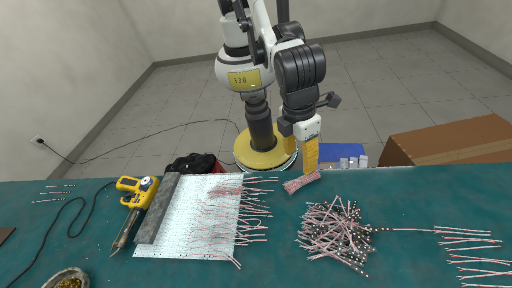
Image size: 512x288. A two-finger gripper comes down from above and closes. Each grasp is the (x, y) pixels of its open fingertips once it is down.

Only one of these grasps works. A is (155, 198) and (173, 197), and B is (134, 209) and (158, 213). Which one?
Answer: A

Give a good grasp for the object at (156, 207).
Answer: [[145, 213], [169, 218]]

